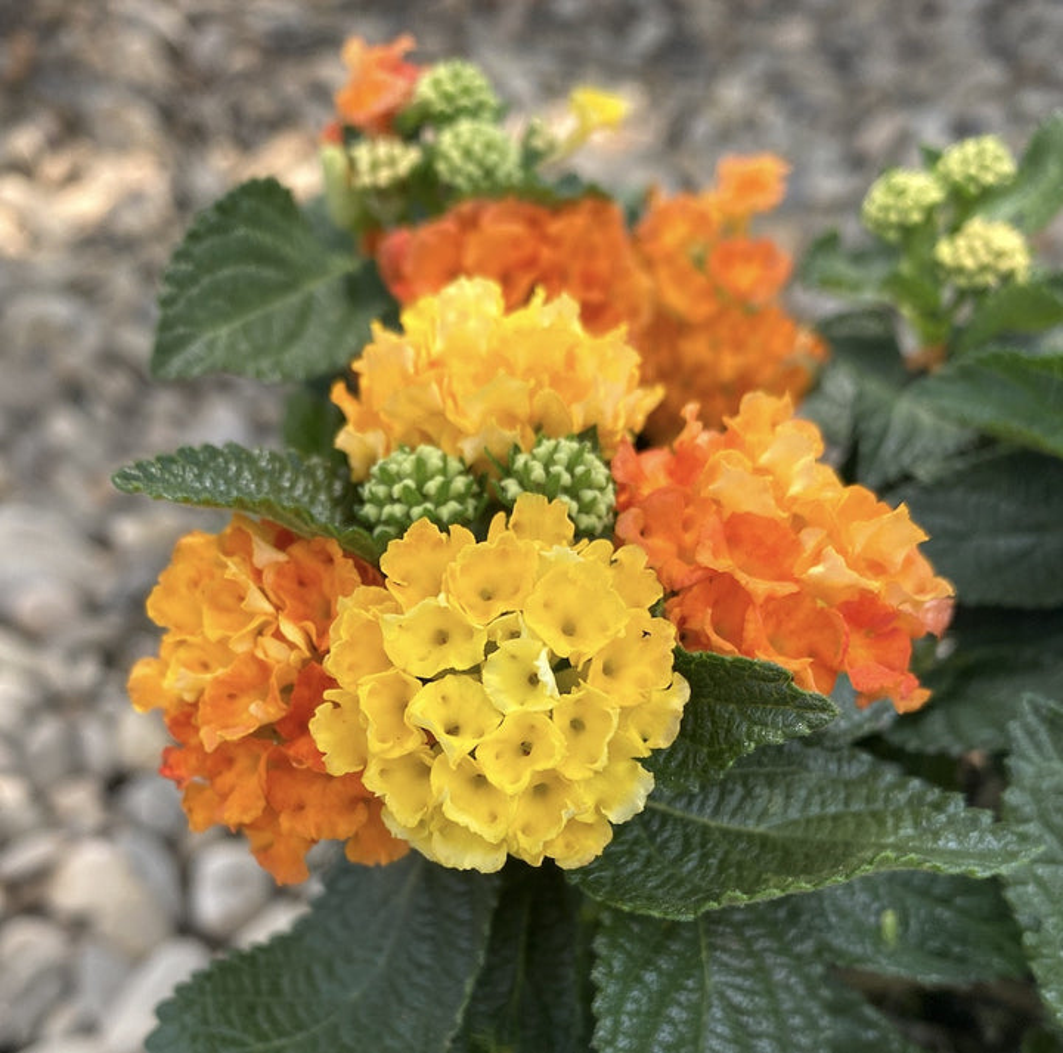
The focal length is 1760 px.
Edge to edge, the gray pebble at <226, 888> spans two centimetres.
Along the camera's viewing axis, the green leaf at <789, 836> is twenty centimetres out.
